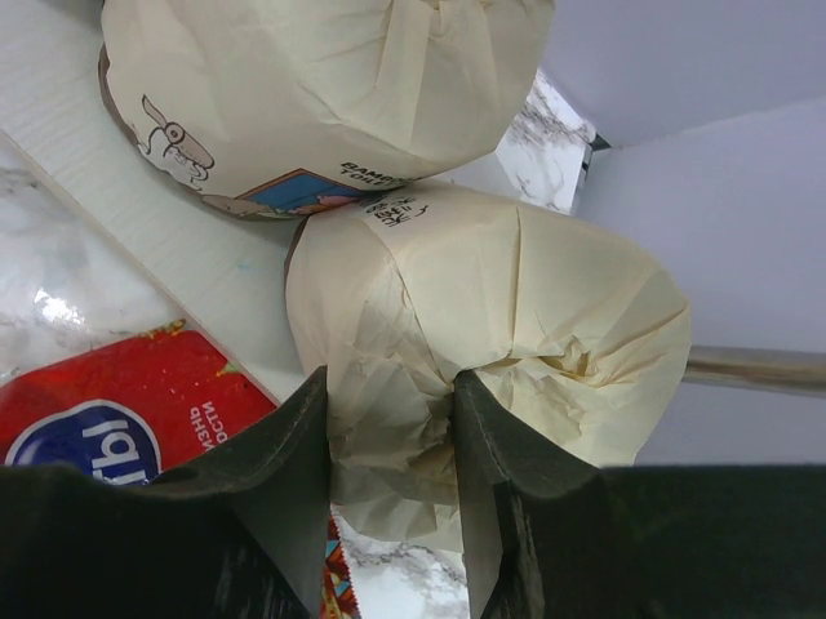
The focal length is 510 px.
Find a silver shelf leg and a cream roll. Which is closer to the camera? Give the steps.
Silver shelf leg: at (762, 368), depth ~ 28.4 cm
Cream roll: at (516, 323), depth ~ 13.8 cm
Depths: 13.8 < 28.4
Closer to the camera: cream roll
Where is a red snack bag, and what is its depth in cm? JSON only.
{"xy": [116, 413], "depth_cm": 19.7}
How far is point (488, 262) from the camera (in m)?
0.14
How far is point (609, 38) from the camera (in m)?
0.41
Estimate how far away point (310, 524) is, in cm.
10.0
